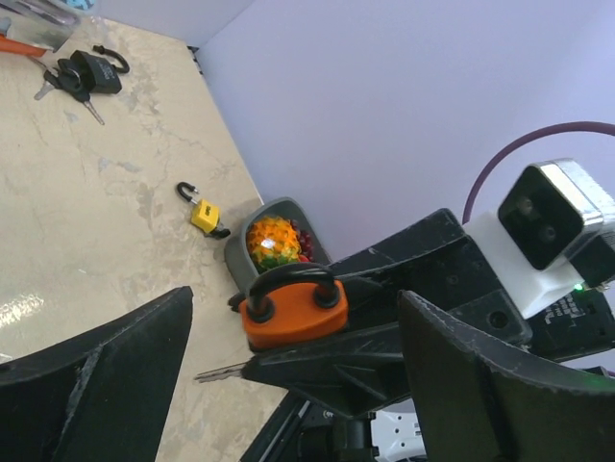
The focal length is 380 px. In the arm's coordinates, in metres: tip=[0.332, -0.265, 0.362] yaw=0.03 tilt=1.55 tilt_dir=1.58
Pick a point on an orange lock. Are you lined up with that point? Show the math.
Orange lock: pixel (295, 303)
Spot straight below the gripper: (292, 296)
Gap right in the image ~ 0.004 m
Gap up in the image ~ -0.001 m
Image right, in the arm's axes = (cos(yaw), sin(yaw)) = (cos(0.03), sin(0.03)) = (1.000, 0.030)
Image up, in the arm's axes = (-sin(yaw), cos(yaw)) = (-0.030, 1.000)
Move = gap right * image right + gap up * image up = 0.004 * (1.000, 0.030) + (-0.001) * (-0.030, 1.000) = (0.004, -0.001) m
Goal = tip + move = (0.332, -0.265) + (0.004, -0.001) = (0.336, -0.266) m
Distance to move = sqrt(0.004**2 + (-0.001)**2) = 0.004 m
Lined up (within 0.02 m)? 0.004 < 0.02, so yes
